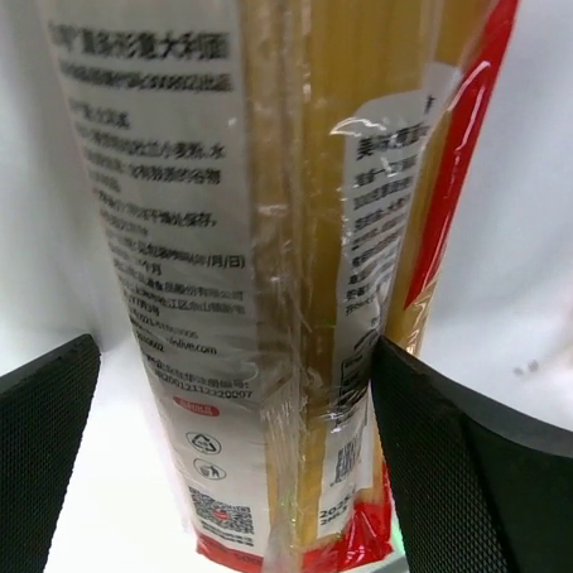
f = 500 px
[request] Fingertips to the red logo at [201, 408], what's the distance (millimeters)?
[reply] about 27 mm
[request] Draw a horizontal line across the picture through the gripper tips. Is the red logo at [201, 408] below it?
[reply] yes
